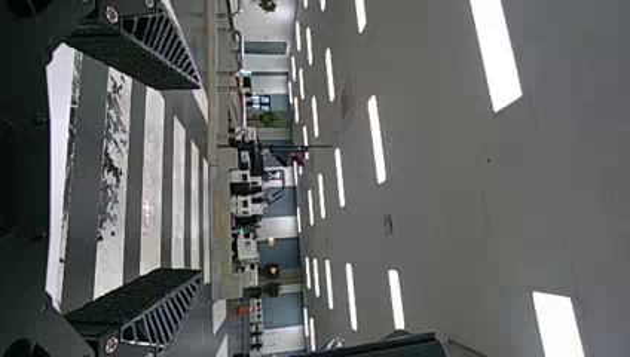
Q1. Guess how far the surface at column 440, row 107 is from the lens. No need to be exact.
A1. About 2.9 m.

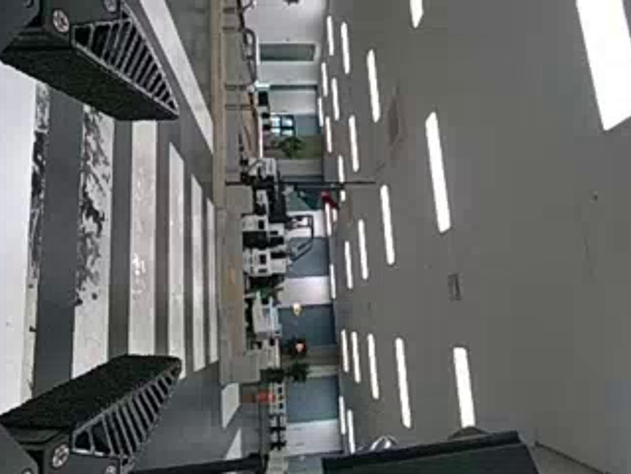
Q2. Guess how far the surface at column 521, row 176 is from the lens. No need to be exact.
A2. About 2.9 m.

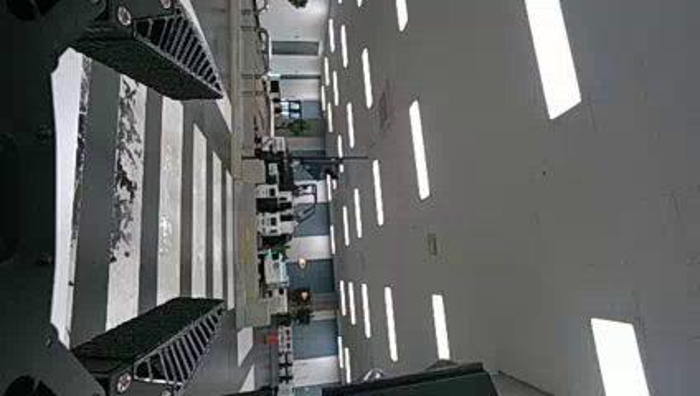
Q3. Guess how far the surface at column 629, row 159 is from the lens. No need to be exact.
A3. About 1.7 m.

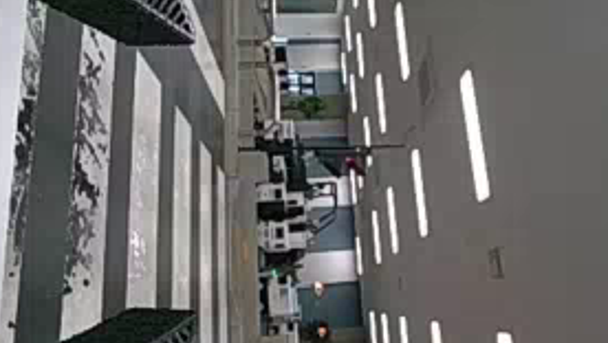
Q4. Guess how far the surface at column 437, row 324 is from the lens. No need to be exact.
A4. About 6.2 m.

